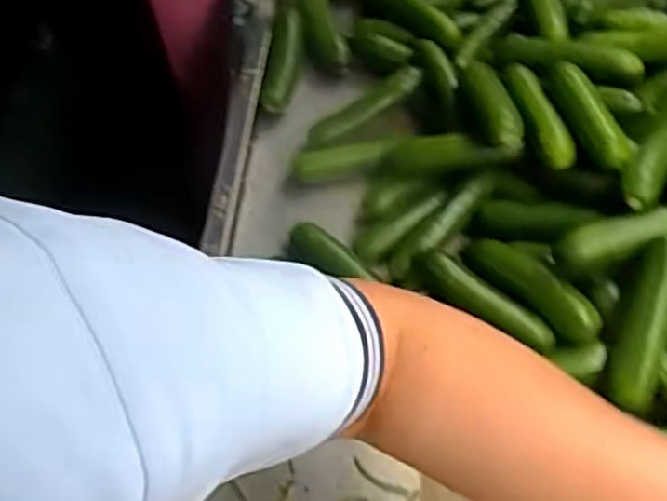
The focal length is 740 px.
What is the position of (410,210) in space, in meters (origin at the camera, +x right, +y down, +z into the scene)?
(0.065, -0.034, 0.618)

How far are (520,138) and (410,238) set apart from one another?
120 mm

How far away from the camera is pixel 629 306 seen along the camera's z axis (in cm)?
51.6

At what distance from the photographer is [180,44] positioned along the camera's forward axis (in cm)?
90.9

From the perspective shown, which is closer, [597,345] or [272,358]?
[272,358]

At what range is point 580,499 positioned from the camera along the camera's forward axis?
1.082ft

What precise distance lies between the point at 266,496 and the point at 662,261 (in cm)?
32.4

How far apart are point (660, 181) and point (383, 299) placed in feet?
0.878

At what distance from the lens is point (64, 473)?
0.213 m

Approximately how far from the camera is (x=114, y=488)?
22.8 cm

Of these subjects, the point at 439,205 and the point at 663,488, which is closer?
the point at 663,488

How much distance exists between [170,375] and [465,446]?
166 millimetres

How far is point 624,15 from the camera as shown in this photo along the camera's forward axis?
630mm

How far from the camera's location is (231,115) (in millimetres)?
699

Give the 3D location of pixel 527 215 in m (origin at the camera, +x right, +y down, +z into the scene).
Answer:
(0.157, -0.028, 0.585)

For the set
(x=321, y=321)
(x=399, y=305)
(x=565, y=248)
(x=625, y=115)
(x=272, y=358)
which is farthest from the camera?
(x=625, y=115)

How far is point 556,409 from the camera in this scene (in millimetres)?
339

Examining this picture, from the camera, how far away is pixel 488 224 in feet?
1.974

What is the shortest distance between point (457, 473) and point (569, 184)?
319mm

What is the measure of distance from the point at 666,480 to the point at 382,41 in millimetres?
500

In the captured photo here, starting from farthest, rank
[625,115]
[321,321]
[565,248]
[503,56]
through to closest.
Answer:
[503,56], [625,115], [565,248], [321,321]

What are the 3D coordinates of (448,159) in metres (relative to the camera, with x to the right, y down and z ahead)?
(0.097, -0.076, 0.609)

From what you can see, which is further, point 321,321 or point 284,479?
point 284,479
